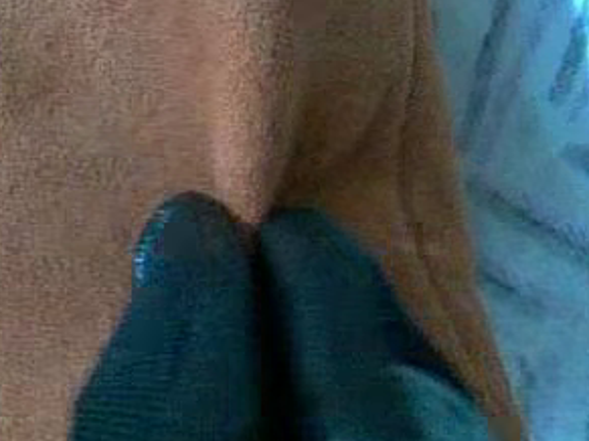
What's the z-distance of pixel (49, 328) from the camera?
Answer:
106 mm
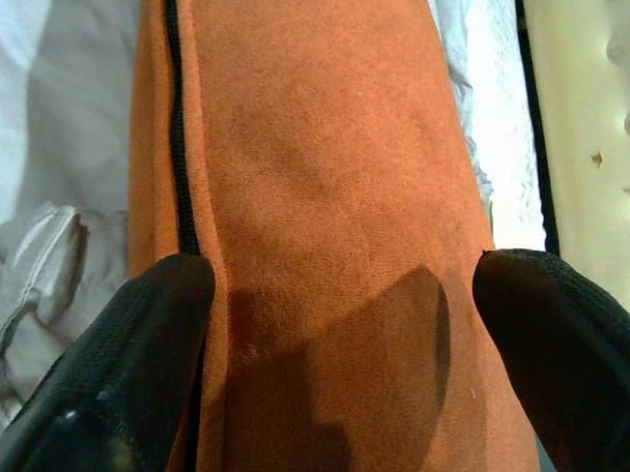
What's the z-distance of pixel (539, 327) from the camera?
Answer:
77 mm
